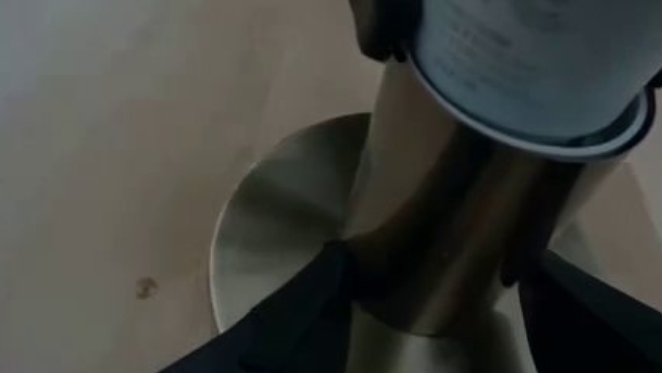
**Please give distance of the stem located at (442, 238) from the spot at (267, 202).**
roughly 6.6 centimeters

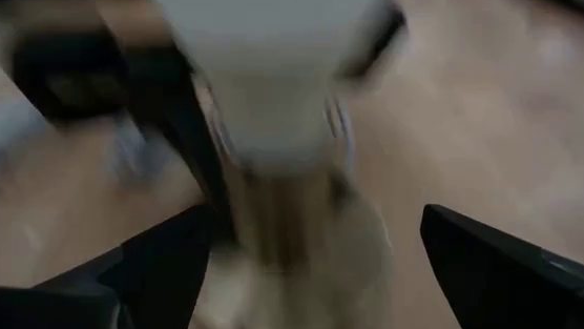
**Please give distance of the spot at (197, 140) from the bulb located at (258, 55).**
roughly 8.3 centimeters

